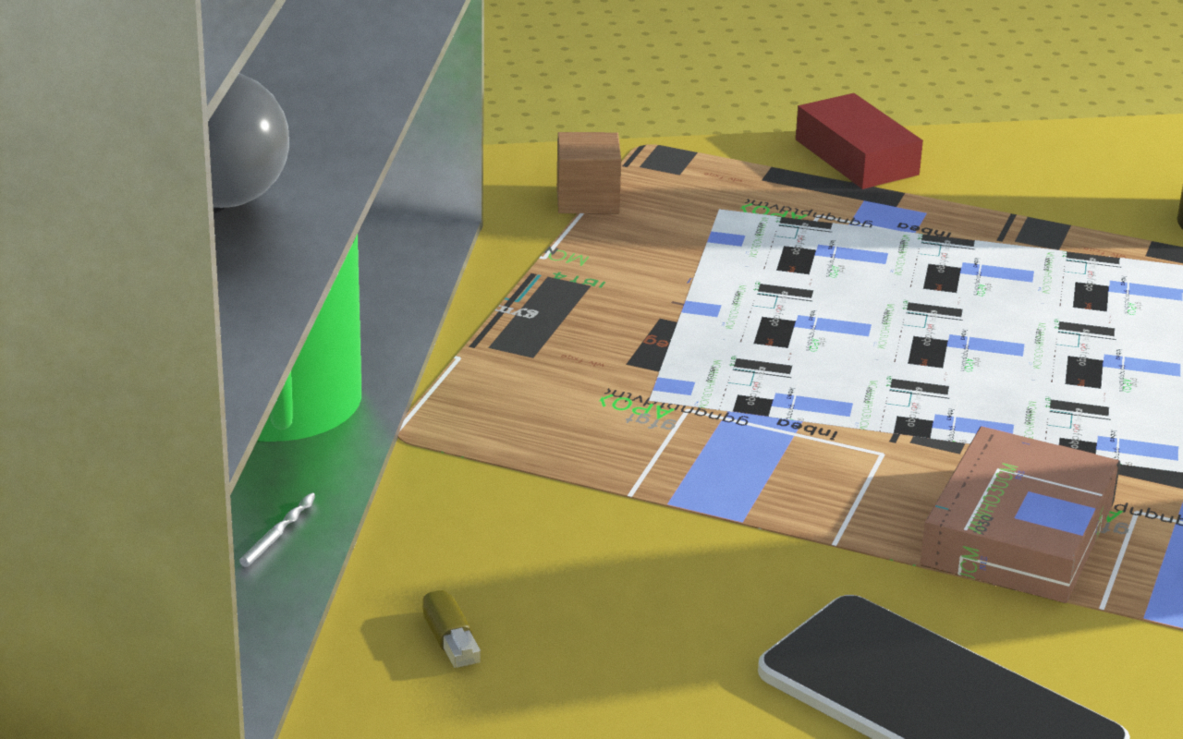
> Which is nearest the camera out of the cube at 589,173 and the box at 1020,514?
box
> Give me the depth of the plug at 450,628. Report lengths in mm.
1081
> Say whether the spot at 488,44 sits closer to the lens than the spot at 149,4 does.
No
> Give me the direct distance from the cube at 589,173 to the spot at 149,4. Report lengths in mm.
618
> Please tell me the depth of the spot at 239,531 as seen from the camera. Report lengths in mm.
1149
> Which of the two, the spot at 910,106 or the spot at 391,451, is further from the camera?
spot at 910,106
